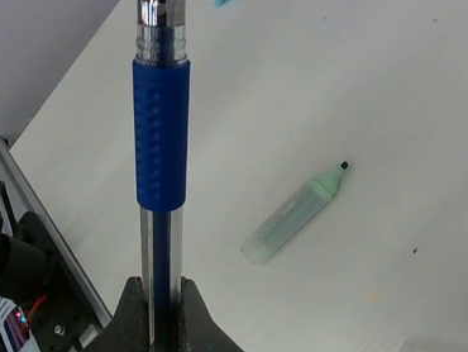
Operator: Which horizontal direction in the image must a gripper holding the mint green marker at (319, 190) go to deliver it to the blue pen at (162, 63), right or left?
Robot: Left.
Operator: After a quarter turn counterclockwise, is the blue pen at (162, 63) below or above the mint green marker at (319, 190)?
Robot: Below.
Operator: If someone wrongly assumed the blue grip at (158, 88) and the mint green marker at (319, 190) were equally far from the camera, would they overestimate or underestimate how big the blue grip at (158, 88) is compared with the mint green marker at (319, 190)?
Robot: Overestimate.
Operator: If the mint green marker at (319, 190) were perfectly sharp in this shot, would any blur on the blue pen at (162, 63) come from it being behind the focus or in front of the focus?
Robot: In front of the focus.
